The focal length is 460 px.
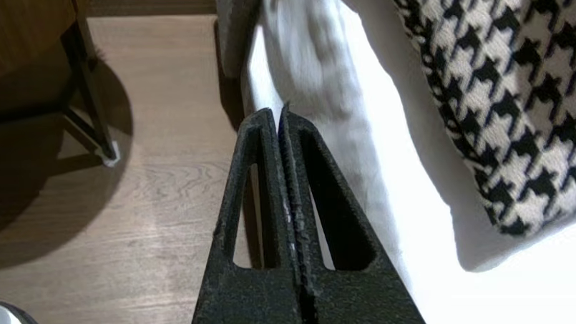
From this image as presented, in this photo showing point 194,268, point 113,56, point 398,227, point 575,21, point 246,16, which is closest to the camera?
point 575,21

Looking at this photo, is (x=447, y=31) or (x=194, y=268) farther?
(x=194, y=268)

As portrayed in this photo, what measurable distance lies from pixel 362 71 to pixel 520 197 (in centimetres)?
14.4

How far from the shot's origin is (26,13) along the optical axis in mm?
390

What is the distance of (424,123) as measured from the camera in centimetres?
31.9

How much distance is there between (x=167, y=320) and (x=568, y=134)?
69.2 centimetres

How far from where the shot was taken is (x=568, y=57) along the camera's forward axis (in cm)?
26.1

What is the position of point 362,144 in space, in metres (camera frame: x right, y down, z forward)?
(0.052, -0.013, 0.344)

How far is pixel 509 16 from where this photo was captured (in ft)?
0.877

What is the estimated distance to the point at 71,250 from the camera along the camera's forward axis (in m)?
0.791

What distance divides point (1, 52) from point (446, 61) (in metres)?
0.385

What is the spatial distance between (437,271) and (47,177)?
2.524ft

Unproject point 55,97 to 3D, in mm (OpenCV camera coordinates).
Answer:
(-478, -132, 886)

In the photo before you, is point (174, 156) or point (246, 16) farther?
point (174, 156)

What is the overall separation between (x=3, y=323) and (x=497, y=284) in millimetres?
510

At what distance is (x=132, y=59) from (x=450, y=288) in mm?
877

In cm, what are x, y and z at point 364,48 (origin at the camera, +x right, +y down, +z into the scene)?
(5.7, -8.7, 35.9)

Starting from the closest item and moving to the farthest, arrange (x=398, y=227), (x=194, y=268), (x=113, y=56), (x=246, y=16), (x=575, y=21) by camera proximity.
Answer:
1. (x=575, y=21)
2. (x=398, y=227)
3. (x=246, y=16)
4. (x=194, y=268)
5. (x=113, y=56)

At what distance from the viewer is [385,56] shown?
347 mm

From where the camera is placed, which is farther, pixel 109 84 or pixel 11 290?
pixel 109 84

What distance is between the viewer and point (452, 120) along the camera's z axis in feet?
0.935

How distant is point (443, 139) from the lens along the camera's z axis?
1.022ft

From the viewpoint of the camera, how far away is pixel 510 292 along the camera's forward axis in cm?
29.1
